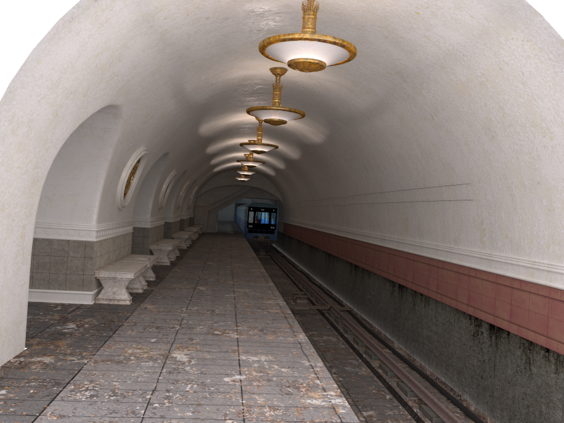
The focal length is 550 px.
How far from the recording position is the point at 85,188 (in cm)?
841

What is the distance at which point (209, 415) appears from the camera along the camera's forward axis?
13.9 ft

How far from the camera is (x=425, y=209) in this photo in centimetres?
972

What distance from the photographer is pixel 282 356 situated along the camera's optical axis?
6.08 metres

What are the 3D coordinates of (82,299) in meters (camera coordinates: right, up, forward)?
(-3.08, -1.36, 8.45)

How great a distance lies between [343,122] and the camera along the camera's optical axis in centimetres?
1144

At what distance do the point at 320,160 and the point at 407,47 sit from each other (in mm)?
9818

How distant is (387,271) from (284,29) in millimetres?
6522

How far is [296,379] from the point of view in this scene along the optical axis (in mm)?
5282

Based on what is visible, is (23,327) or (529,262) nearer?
(23,327)

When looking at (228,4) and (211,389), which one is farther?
(228,4)

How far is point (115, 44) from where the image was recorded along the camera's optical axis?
5.44 meters

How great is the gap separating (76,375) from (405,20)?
4.96 m

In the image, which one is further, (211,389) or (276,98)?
(276,98)

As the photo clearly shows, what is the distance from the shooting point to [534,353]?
21.1 ft

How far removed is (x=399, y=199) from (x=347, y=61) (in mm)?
5753

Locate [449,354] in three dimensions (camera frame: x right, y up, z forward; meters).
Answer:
(2.69, -2.30, 8.77)

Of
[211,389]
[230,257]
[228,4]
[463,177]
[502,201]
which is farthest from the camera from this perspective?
[230,257]

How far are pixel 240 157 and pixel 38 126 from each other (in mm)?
20178

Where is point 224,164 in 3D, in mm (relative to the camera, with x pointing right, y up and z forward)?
(-2906, 2360, 27717)

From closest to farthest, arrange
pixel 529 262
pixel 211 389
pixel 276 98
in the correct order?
pixel 211 389 → pixel 529 262 → pixel 276 98

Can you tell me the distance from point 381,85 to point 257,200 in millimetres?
49941

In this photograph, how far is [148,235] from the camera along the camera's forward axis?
14441 mm
